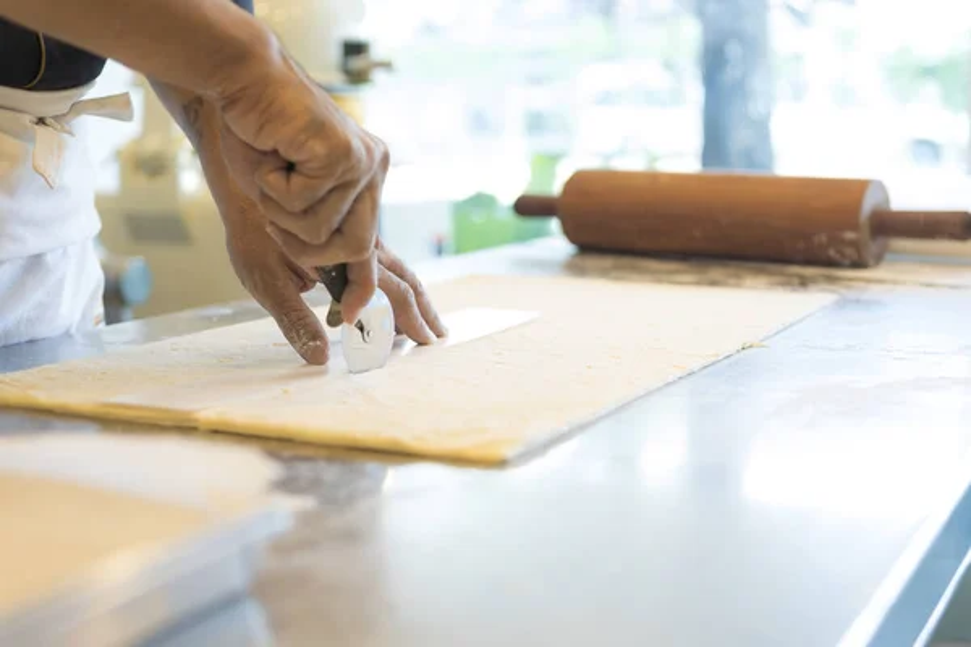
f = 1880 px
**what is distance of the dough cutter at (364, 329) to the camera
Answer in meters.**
1.42

